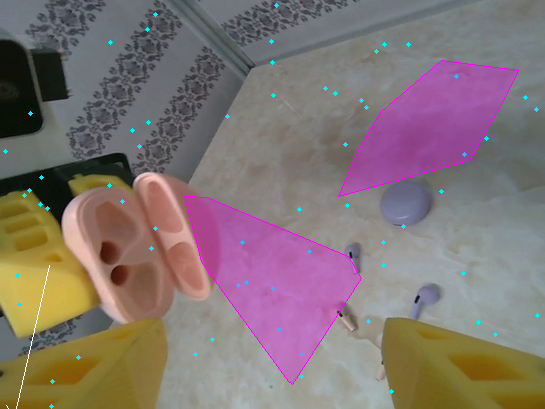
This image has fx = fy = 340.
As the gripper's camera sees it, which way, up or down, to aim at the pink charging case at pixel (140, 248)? Up.
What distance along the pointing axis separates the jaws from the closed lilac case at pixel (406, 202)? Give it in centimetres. 23.4 cm.
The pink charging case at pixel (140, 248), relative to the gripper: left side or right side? Left.
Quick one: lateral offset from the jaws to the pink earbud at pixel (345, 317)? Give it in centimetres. Right by 7.2 cm.
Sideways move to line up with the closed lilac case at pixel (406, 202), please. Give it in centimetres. Right by 13.4 cm.
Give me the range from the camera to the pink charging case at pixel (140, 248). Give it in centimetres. 11.2 cm.
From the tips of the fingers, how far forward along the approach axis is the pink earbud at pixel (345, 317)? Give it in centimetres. 18.3 cm.
